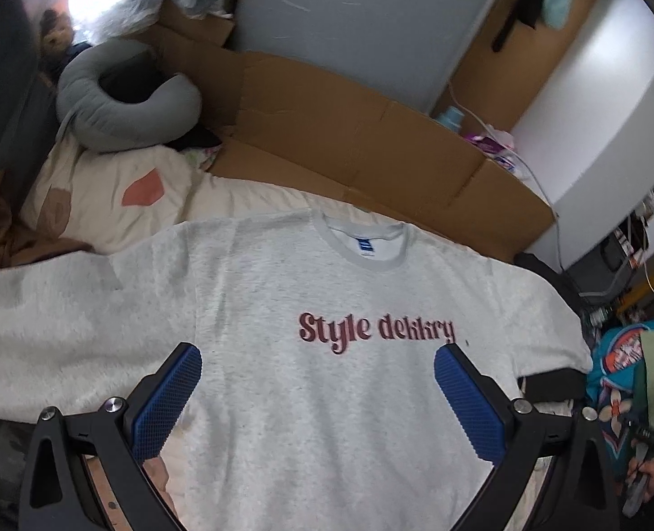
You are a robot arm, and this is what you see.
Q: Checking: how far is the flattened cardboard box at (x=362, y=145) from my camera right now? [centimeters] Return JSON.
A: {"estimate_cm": 52.0}
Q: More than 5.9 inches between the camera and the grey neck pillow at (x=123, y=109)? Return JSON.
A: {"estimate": true}
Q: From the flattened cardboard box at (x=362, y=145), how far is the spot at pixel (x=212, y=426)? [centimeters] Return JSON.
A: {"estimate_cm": 53.8}
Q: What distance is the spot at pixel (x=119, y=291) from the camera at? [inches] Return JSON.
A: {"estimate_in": 10.6}
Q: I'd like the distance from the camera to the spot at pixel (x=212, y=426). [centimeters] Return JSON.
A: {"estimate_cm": 24.8}
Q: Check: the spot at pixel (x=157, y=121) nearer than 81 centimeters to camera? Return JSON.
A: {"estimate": true}
